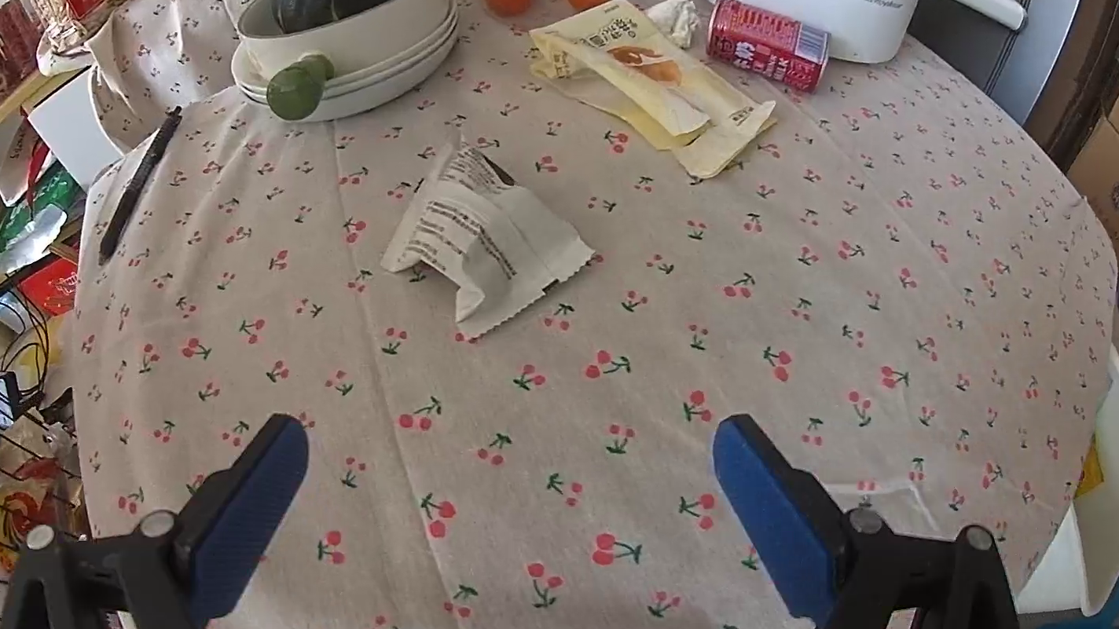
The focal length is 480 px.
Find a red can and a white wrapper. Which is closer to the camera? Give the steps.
Red can: at (775, 46), depth ≈ 25.6 cm
White wrapper: at (471, 223), depth ≈ 19.4 cm
Comparison: 19.4 < 25.6
Answer: white wrapper
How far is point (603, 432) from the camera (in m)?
0.175
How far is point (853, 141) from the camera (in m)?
0.252
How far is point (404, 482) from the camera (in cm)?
16.9
